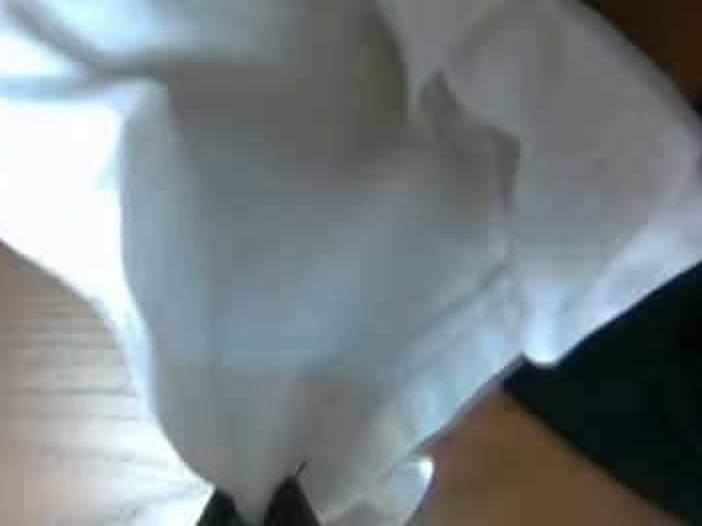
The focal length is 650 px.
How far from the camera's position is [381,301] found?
18.1cm

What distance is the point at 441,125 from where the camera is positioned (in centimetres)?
17.9

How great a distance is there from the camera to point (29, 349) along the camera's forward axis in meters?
0.183

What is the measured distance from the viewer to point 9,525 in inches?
7.67

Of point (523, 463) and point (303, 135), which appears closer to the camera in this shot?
point (303, 135)

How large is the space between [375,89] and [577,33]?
0.053m

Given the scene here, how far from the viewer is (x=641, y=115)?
185 mm

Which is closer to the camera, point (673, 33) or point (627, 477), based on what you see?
point (673, 33)

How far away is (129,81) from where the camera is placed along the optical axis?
16.3cm

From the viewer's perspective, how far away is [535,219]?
0.184 meters

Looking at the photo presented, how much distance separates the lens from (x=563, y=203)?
0.184 metres

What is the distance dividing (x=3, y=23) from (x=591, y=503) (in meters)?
0.221

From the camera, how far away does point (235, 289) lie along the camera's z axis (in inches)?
6.85

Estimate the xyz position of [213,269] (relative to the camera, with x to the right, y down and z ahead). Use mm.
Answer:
(-38, 2, 173)

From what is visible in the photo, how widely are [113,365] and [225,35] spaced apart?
3.92 inches

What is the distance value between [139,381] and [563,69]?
0.478ft

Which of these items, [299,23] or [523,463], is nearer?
[299,23]

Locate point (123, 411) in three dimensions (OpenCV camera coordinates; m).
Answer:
(-0.070, 0.046, 0.191)

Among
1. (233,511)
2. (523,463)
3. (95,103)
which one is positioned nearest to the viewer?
(233,511)

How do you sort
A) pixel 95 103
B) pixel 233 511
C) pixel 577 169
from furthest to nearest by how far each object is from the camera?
1. pixel 577 169
2. pixel 95 103
3. pixel 233 511

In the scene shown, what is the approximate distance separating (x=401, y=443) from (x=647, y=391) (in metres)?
0.073

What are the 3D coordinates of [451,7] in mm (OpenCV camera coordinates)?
(24, -64, 169)

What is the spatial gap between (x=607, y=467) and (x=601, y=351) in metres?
0.040
